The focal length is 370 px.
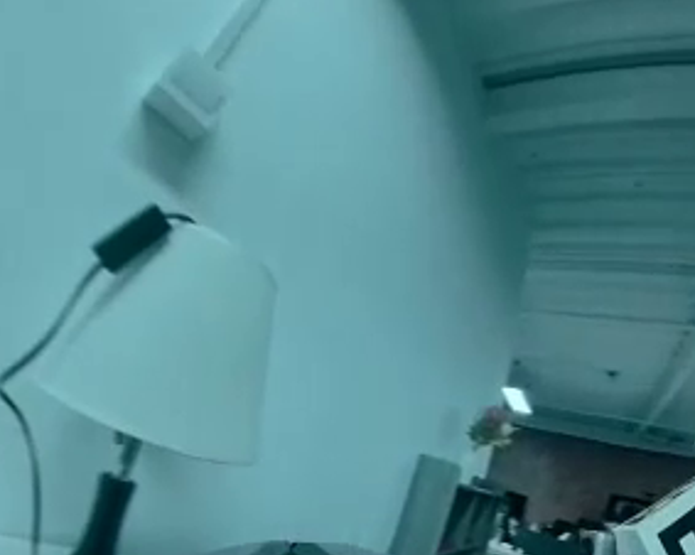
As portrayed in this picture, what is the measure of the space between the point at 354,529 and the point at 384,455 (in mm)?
200

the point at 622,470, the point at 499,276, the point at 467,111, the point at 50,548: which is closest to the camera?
the point at 50,548

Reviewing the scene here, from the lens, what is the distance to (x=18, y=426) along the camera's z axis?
0.274 metres

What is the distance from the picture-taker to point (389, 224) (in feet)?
2.912

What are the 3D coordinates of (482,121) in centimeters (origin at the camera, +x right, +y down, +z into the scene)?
(56.6, -65.9, 154.8)

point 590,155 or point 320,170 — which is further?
point 590,155

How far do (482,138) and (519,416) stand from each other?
4.358 meters

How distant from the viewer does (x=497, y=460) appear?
4.713 metres

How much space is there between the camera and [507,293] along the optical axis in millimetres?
1838

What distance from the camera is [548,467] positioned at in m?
4.317

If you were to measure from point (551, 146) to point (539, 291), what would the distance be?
140.2 centimetres

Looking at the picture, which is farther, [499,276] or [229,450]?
[499,276]

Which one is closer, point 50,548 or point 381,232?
point 50,548

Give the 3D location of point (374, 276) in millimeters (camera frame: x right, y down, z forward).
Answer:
(60, -4, 829)

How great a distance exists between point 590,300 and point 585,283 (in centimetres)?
23.4

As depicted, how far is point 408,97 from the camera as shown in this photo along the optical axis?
0.996 meters

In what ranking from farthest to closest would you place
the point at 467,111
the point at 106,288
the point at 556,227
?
1. the point at 556,227
2. the point at 467,111
3. the point at 106,288

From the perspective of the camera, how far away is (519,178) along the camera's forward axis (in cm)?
207.0

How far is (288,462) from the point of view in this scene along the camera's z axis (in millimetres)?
600

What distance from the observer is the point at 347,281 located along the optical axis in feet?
2.462

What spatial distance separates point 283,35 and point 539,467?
5474 millimetres

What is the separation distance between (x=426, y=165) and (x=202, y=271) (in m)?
0.905

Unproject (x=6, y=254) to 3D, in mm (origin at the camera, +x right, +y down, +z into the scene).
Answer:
(-337, -41, 286)
